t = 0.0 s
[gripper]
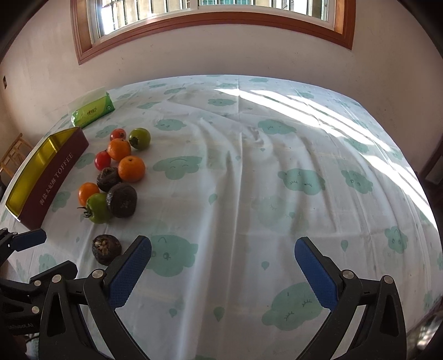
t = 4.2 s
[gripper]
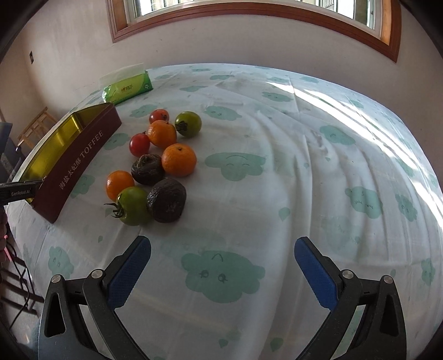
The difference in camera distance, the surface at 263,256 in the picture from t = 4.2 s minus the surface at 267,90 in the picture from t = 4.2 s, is -7.6in.
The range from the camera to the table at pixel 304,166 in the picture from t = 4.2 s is 7.3in.
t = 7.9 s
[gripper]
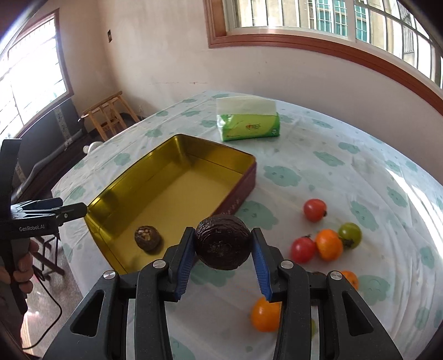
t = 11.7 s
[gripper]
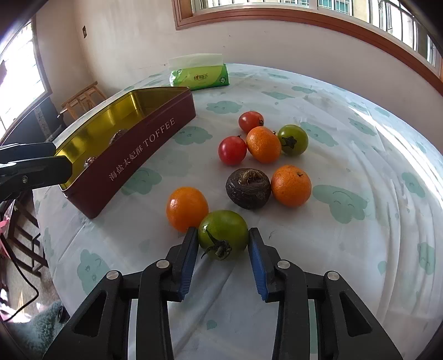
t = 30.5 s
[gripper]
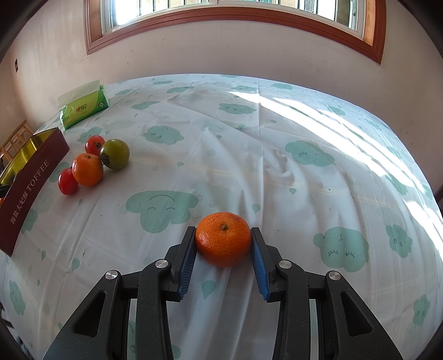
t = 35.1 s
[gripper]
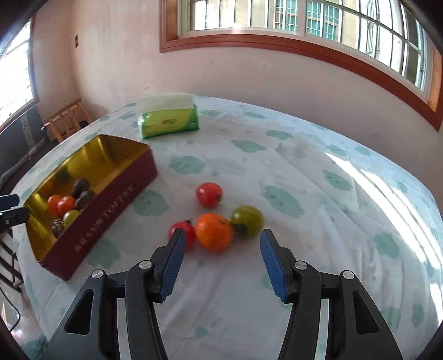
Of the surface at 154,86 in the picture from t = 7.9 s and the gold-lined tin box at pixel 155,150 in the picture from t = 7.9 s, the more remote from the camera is the surface at 154,86 in the picture from t = 7.9 s.
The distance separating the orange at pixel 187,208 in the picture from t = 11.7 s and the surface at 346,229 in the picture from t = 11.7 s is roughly 5.7in.
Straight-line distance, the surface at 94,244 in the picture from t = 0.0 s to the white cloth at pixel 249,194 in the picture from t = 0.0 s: 7.2in.
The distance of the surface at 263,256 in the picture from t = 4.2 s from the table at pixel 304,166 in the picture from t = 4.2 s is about 4.6in.
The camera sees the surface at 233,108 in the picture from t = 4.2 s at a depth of 10.7in.
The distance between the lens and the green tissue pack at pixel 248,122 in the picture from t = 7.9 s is 13.2in.
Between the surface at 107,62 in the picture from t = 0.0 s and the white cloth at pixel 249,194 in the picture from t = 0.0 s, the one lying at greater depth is the surface at 107,62 in the picture from t = 0.0 s.
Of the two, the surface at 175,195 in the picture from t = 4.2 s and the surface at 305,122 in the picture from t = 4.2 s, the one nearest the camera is the surface at 175,195 in the picture from t = 4.2 s.
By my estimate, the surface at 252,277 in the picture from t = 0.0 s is 5.4in from the camera.
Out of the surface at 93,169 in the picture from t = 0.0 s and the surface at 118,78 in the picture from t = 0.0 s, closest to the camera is the surface at 93,169 in the picture from t = 0.0 s.
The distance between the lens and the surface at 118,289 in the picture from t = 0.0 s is 2.4in.
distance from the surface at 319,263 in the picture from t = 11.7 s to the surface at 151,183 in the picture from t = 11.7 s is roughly 7.3in
